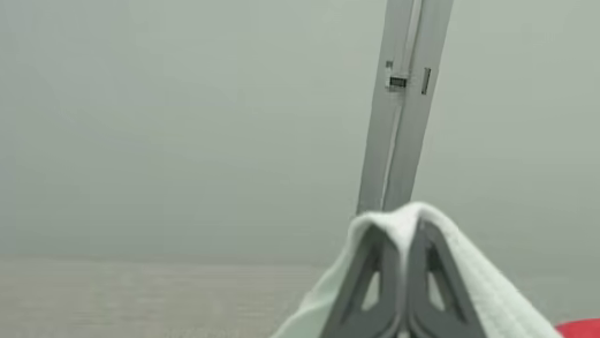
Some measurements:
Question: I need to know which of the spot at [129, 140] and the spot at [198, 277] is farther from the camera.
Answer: spot at [129, 140]

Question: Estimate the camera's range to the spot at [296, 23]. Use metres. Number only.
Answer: 0.682

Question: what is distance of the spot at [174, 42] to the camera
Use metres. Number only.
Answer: 0.685

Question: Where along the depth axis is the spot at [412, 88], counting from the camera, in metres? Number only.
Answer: 0.716

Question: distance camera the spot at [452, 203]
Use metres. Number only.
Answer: 0.771

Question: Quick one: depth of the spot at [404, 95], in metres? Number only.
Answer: 0.720

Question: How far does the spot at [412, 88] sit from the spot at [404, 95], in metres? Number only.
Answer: 0.014

